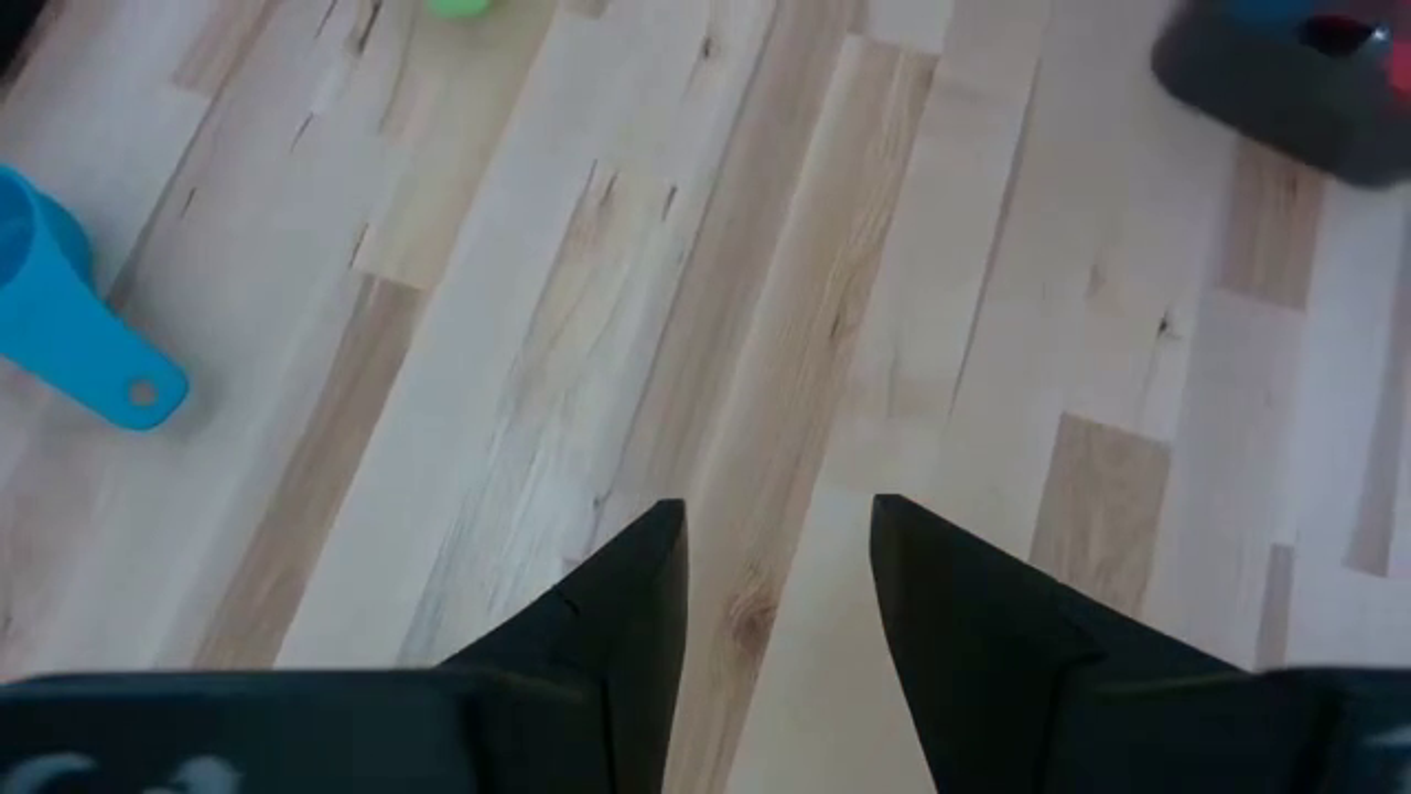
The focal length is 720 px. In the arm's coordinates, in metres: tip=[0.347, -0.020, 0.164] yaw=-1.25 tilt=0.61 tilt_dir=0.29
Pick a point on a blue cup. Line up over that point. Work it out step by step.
Blue cup: at (67, 338)
Going straight down, the gripper lands at: (731, 571)
Gap right in the image: about -0.246 m
Gap up in the image: about 0.082 m
Image right, in the arm's axes = (cos(yaw), sin(yaw)) = (cos(-1.25), sin(-1.25)) = (0.315, -0.949)
Image up, in the arm's axes = (-sin(yaw), cos(yaw)) = (0.949, 0.315)
Move = gap right * image right + gap up * image up = -0.246 * (0.315, -0.949) + 0.082 * (0.949, 0.315) = (0.000, 0.259) m
Target = tip + move = (0.347, -0.020) + (0.000, 0.259) = (0.347, 0.239) m
Length of the move = sqrt(0.000^2 + 0.259^2) = 0.259 m
Lined up already (within 0.02 m)? 0.259 >= 0.02, so no
